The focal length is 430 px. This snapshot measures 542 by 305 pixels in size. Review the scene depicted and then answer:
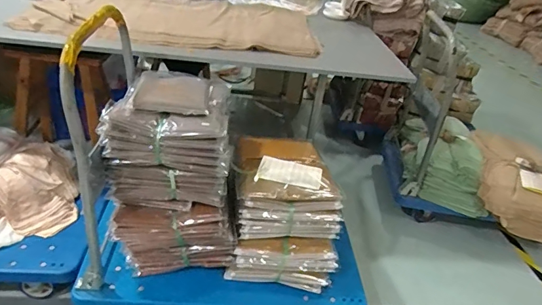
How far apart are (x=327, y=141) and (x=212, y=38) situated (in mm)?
1016

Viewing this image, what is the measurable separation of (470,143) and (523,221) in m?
0.365

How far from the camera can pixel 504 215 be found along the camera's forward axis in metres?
1.684

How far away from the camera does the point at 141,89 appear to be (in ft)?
3.875

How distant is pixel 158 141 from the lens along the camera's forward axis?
1.088 meters

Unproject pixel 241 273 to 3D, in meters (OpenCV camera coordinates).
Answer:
(-0.088, 0.360, 1.280)

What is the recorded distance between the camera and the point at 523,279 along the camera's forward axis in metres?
1.649

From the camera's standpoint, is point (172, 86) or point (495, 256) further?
point (495, 256)

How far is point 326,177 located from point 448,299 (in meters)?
0.663

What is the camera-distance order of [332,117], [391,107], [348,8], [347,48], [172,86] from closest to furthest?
[172,86]
[347,48]
[348,8]
[391,107]
[332,117]

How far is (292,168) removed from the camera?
1.353m

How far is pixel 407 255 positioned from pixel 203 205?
37.86 inches

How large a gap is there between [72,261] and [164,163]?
47.8 centimetres

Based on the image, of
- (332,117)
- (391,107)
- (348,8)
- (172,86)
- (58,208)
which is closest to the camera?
(172,86)

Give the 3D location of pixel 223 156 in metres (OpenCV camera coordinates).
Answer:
(-0.125, 0.009, 1.137)

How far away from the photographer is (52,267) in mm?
1253

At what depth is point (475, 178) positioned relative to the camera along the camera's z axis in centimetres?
170.7

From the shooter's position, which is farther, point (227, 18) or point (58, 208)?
point (227, 18)

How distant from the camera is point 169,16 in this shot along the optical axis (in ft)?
5.545

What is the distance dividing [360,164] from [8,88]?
1947mm

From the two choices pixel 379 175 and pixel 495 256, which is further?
pixel 379 175

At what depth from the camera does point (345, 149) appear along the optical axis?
2339 mm

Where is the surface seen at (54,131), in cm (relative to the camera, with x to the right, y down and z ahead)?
(-106.1, -10.1, 209.1)
